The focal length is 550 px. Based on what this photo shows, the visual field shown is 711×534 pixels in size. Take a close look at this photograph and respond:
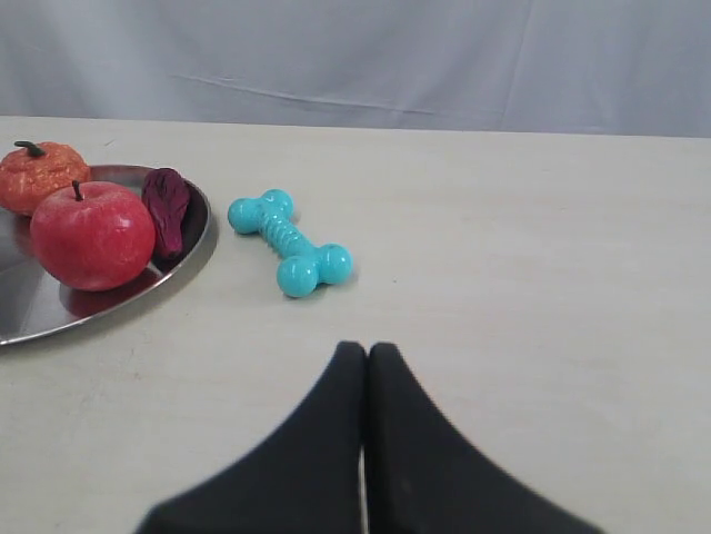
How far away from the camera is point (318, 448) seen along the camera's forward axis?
0.242ft

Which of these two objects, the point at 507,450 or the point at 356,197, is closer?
the point at 507,450

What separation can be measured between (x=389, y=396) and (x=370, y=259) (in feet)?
1.173

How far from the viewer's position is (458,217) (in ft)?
1.635

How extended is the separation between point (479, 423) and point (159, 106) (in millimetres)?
938

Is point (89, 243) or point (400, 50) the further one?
point (400, 50)

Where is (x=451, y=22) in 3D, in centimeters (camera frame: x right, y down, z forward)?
(16.2, -37.0, 91.8)

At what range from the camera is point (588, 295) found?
407 mm

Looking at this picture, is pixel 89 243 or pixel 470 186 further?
pixel 470 186

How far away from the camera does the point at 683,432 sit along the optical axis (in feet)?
1.019

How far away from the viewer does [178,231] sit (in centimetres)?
45.0

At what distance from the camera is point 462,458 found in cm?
7.3

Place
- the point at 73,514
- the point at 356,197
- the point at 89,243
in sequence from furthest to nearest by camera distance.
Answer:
the point at 356,197 > the point at 89,243 > the point at 73,514

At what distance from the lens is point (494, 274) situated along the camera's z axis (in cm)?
43.0

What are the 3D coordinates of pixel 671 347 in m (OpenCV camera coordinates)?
(0.208, 0.067, 0.363)

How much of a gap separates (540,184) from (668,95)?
21.44 inches

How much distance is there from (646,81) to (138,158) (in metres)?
0.806

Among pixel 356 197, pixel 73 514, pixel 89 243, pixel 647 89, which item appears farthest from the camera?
pixel 647 89

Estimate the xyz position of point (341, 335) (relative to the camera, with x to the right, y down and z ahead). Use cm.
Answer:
(-0.9, 6.2, 37.8)

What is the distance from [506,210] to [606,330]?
0.162m

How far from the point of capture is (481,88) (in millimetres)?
967

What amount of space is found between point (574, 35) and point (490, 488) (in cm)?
96.5

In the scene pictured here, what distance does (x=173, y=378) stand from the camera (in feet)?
1.144
